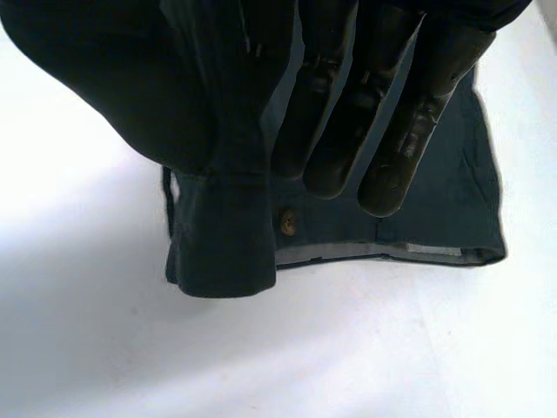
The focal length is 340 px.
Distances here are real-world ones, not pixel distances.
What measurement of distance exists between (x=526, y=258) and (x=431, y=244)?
0.16 meters

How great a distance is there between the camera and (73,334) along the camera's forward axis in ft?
0.73

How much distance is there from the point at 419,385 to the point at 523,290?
0.18 metres

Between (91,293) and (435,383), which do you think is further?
(435,383)

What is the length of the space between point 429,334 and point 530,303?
0.497ft

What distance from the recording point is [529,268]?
385 millimetres

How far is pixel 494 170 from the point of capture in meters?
0.39

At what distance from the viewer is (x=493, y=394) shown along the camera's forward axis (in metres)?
0.32

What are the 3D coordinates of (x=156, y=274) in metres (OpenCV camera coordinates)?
(-0.087, 0.050, 0.249)

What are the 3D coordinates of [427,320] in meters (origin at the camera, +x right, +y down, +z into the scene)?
(0.138, 0.104, 0.310)

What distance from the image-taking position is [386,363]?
0.940 feet

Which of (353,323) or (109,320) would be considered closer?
(109,320)

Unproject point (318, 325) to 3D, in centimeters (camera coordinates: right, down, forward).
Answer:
(3.4, 9.5, 27.3)

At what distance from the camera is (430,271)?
0.32m

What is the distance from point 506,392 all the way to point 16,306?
16.39 inches

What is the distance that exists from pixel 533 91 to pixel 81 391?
677mm

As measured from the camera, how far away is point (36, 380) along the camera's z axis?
21.1cm

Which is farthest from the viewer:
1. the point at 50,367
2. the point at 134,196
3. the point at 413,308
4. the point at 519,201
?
the point at 519,201

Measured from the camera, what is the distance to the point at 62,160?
0.25 m

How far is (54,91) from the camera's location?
0.865 feet

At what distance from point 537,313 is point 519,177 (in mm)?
167

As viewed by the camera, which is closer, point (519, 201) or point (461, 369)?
point (461, 369)

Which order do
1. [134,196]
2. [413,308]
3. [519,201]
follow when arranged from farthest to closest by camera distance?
[519,201], [413,308], [134,196]
